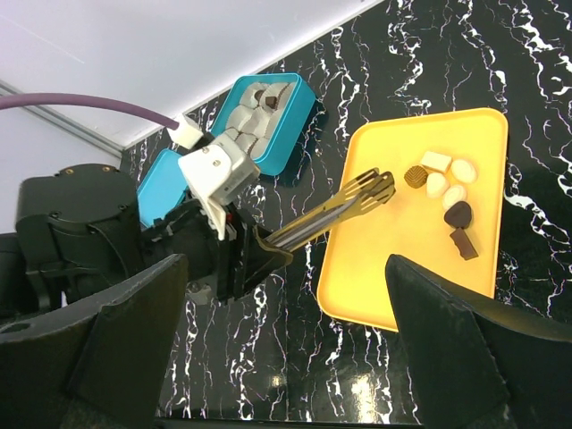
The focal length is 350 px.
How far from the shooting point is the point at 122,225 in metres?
0.223

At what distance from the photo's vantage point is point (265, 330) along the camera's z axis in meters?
0.543

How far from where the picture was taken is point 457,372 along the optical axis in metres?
0.087

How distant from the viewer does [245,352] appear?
55.0 cm

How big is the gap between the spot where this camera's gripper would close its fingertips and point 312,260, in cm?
39.7

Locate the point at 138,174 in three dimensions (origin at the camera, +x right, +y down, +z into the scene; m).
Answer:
(-0.415, -0.120, 0.955)

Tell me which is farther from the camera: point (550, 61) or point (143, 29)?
point (143, 29)

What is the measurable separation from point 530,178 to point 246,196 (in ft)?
1.499

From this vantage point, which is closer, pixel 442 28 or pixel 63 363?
pixel 63 363

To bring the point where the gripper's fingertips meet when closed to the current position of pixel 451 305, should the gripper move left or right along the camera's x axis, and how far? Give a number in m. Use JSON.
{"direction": "right", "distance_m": 0.043}

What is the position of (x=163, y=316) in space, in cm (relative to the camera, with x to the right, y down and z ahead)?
(-4.4, 3.5, 12.2)

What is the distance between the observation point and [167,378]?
0.623m

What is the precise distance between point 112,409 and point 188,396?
56.8cm

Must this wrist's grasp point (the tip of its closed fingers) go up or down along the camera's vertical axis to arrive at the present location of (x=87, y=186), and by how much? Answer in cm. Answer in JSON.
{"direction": "up", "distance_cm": 4.0}

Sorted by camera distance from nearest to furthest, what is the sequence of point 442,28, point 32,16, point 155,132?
point 442,28
point 32,16
point 155,132

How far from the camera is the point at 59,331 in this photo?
0.071m

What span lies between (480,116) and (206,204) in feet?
1.320

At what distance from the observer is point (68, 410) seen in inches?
2.82

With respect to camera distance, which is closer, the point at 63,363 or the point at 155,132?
the point at 63,363

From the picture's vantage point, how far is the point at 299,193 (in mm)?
605

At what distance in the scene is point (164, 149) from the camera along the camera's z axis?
899 mm

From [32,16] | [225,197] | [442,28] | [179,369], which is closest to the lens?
[225,197]

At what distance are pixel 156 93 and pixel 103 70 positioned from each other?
129mm

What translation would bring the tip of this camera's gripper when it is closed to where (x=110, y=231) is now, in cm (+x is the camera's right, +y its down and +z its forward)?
(-11.0, -1.1, 6.8)

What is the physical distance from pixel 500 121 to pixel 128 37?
74.4 centimetres

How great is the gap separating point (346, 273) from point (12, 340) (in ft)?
1.506

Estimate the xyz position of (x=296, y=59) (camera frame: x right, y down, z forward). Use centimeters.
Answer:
(1.4, -34.1, 74.7)
